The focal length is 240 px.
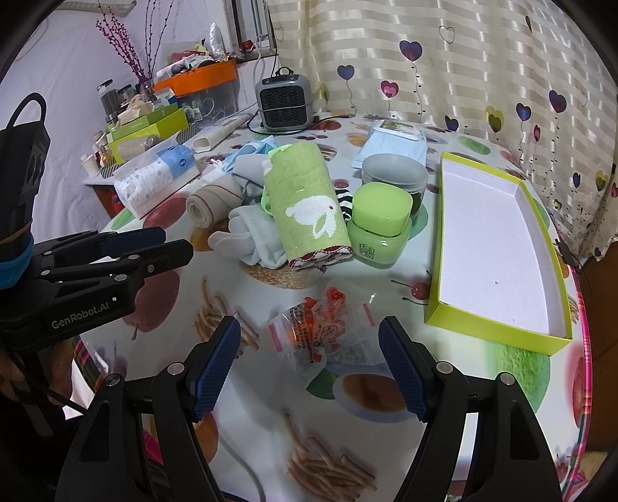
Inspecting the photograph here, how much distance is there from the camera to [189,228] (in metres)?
0.281

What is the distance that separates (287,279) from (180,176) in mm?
289

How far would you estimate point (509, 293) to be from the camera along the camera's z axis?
0.168 meters

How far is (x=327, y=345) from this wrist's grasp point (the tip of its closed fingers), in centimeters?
3.5

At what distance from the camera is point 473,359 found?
140 millimetres

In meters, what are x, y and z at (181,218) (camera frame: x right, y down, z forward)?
(-0.178, -0.058, 0.300)

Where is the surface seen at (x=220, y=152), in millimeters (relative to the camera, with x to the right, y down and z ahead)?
(-185, -225, 444)

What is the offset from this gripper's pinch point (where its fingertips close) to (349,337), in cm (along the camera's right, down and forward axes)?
(2.8, 1.8, 2.7)

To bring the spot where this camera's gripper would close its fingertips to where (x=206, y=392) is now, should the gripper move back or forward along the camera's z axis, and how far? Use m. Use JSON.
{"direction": "back", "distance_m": 0.060}

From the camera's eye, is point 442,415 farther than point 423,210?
No

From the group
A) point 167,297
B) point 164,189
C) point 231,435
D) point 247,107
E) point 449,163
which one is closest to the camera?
point 231,435

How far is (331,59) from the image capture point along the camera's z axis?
473 mm

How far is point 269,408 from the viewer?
139mm

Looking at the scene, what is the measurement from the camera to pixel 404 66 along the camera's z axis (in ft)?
1.440

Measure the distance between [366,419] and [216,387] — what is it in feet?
0.345

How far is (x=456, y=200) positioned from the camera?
264mm

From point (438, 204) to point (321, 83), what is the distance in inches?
21.60

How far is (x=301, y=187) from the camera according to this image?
0.196m

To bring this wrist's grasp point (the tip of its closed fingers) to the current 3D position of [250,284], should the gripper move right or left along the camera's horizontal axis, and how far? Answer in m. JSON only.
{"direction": "left", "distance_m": 0.053}

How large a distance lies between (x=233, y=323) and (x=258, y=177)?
7.52 inches

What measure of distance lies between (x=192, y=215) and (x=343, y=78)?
1.814 ft

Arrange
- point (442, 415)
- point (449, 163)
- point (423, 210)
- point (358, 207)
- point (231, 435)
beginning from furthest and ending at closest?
point (449, 163) > point (423, 210) > point (358, 207) > point (231, 435) > point (442, 415)

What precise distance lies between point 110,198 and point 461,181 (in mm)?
1268

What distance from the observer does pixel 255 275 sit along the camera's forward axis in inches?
8.62

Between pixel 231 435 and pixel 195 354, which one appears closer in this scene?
pixel 195 354

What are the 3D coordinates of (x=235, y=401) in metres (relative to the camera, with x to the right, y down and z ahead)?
(-0.052, 0.102, 0.143)

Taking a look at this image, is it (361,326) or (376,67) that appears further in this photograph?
(376,67)
